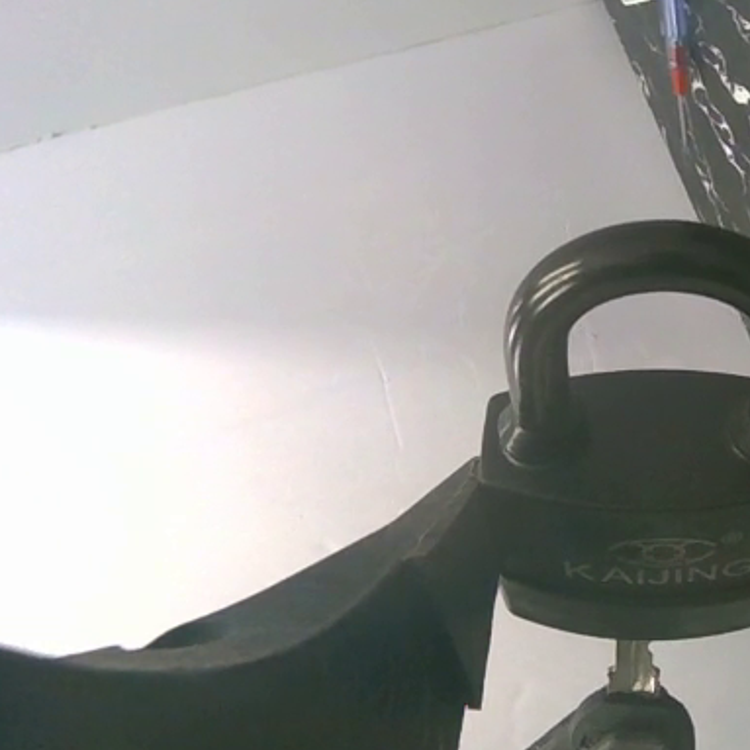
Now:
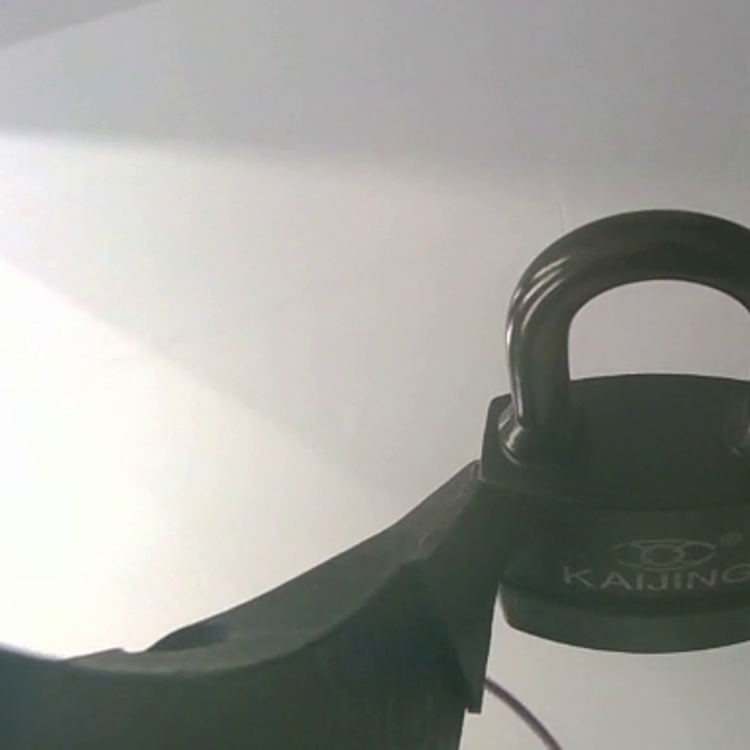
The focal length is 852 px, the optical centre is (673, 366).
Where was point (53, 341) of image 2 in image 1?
out of view
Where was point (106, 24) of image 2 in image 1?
out of view
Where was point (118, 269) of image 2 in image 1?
out of view
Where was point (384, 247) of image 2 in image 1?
[186, 421]
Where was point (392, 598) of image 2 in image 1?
on the gripper
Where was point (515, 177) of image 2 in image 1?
[333, 343]
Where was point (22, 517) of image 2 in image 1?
out of view
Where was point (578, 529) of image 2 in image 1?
moved
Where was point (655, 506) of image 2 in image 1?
moved
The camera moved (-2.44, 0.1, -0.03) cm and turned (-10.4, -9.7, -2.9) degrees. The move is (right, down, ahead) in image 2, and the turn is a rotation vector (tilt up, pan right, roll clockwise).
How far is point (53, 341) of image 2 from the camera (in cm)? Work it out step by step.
Same point in image 1: out of view, so can't triangulate
Depth by eye ≈ 76.5 cm
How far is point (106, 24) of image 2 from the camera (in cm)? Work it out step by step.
Same point in image 1: out of view, so can't triangulate
Depth by eye ≈ 76.2 cm
